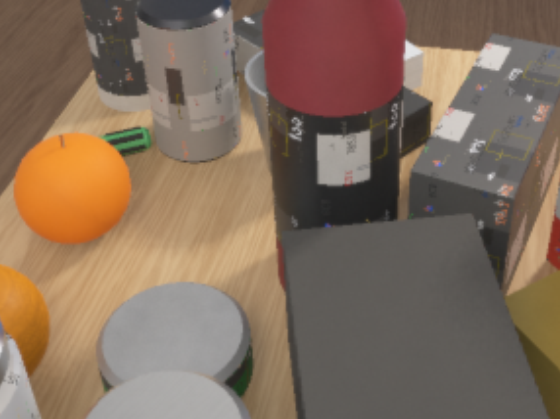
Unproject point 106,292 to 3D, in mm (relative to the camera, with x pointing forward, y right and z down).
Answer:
(589, -109, 52)

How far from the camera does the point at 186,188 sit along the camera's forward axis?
26.03 inches

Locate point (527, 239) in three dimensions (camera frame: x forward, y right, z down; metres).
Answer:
(0.599, 0.164, 0.020)

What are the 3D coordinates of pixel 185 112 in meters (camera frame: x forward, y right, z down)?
(0.647, -0.068, -0.069)

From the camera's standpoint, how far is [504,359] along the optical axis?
421mm

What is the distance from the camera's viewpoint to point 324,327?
440mm

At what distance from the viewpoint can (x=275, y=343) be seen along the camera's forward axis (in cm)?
55.1

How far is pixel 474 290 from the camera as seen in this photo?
0.453m

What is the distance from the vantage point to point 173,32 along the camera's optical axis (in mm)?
603

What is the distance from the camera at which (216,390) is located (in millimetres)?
391

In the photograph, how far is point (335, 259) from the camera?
1.555 feet

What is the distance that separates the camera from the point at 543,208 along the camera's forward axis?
62.7 centimetres
